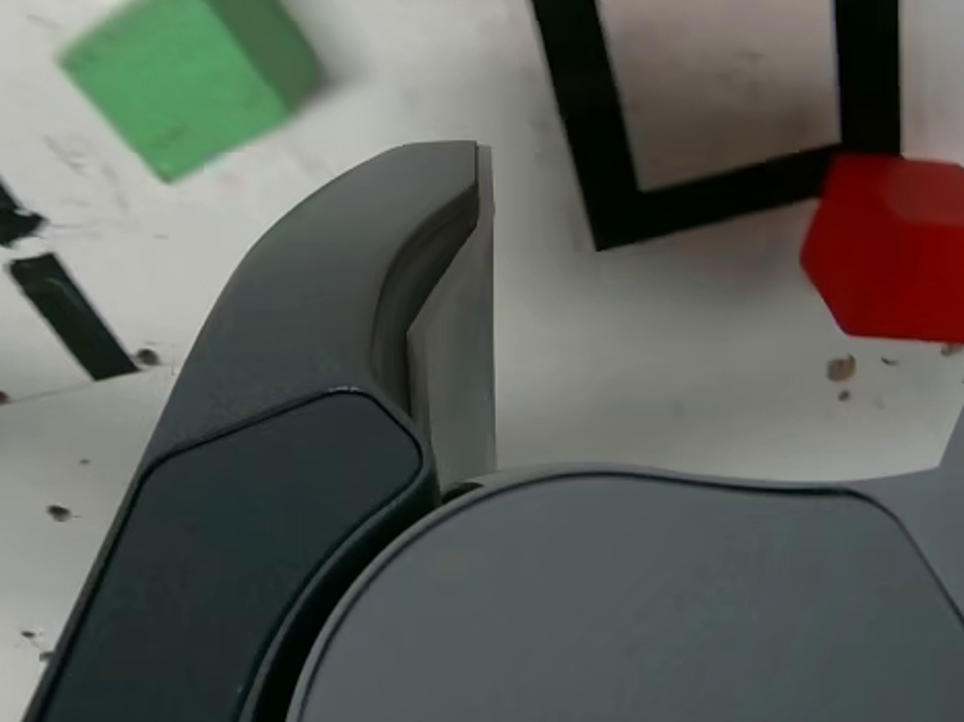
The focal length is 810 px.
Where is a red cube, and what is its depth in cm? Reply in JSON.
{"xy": [911, 250], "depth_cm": 21.4}
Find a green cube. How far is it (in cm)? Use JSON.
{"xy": [201, 64], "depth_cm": 18.8}
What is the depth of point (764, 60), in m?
0.229
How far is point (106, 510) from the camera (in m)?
0.338
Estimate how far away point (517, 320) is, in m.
0.281
